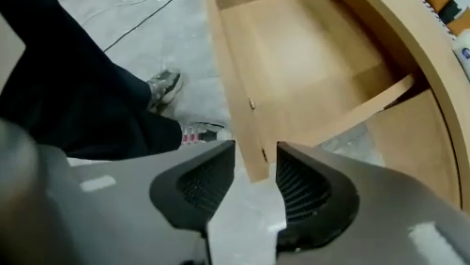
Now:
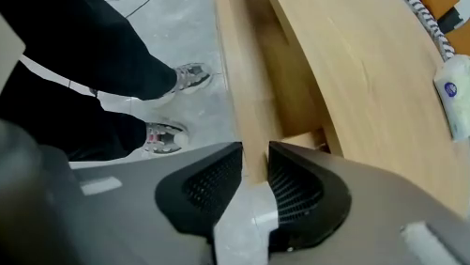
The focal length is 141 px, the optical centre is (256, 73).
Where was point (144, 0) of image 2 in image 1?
[163, 3]
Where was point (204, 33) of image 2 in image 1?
hidden
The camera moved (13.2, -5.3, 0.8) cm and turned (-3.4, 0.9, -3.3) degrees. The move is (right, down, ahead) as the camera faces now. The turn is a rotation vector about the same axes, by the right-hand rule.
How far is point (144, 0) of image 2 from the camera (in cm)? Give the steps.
Match in image 1: (163, 3)
Lens distortion: too large to triangulate
Estimated depth ~ 68.5 cm
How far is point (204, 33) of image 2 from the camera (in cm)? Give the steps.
Match in image 1: hidden, so can't triangulate
Estimated depth ~ 63.8 cm
